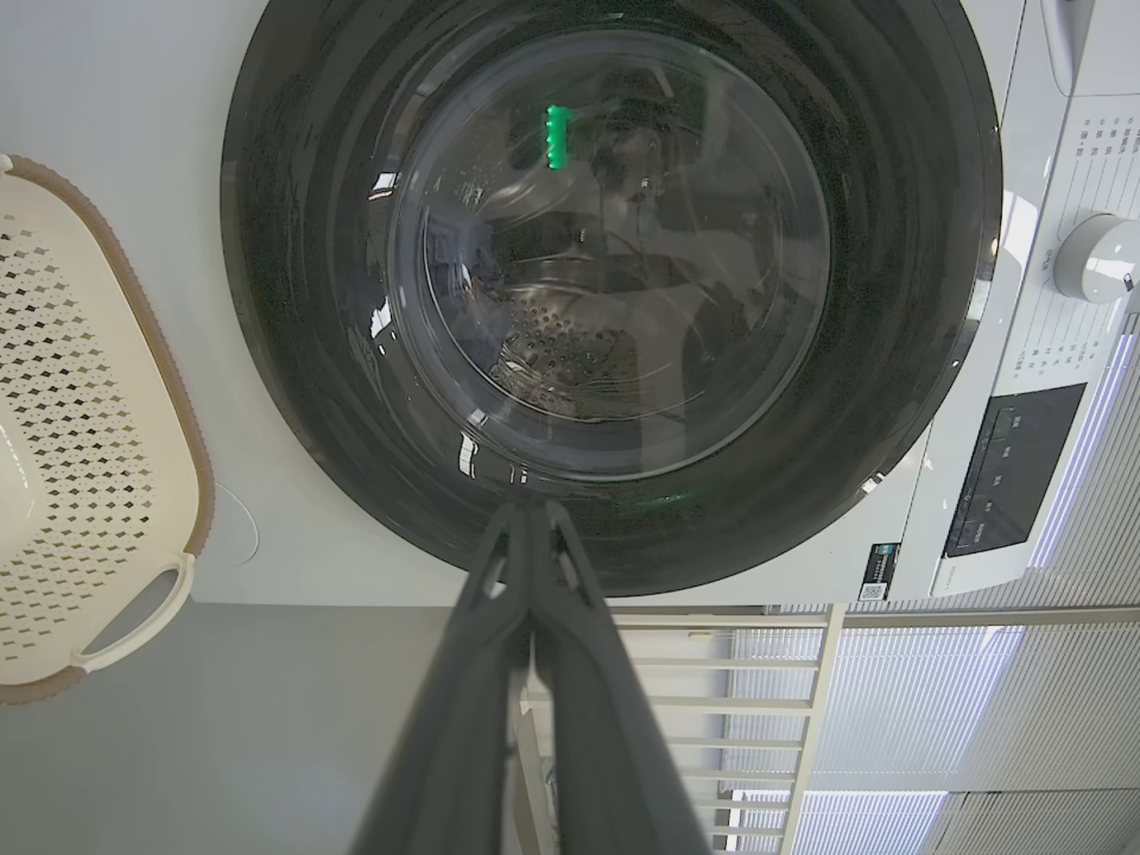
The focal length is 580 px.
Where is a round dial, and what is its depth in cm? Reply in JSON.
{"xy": [1109, 247], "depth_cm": 31.7}
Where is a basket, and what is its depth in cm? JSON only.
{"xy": [1, 488], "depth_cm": 42.1}
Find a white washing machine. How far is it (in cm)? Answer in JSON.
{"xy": [676, 263], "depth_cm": 39.6}
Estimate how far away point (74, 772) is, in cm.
45.9
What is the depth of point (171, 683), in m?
0.573
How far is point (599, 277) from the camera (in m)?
0.411
